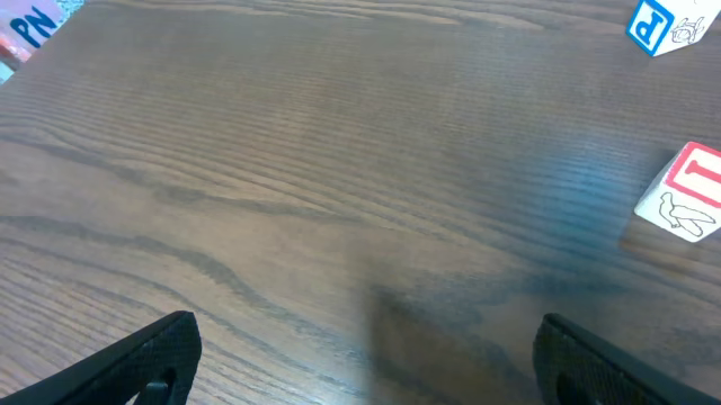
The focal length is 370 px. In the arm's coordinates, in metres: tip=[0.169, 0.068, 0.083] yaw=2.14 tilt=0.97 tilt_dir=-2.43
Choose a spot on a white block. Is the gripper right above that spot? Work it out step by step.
White block: pixel (679, 204)
Going straight down, the gripper lands at: (399, 364)
Error right in the picture ≈ 0.134 m
Error up in the picture ≈ 0.065 m
Picture right, in the arm's axes = (cos(yaw), sin(yaw)) = (cos(2.14), sin(2.14)) = (-0.539, 0.842)
Picture up, in the arm's axes = (-sin(yaw), cos(yaw)) = (-0.842, -0.539)
Move = error right × picture right + error up × picture up = 0.134 × (-0.539, 0.842) + 0.065 × (-0.842, -0.539) = (-0.127, 0.078) m
Goal = tip + move = (0.169, 0.068) + (-0.127, 0.078) = (0.042, 0.146) m
Length of the move = √((-0.127)² + 0.078²) = 0.149 m
Lined up (within 0.02 m)? 0.149 ≥ 0.02, so no
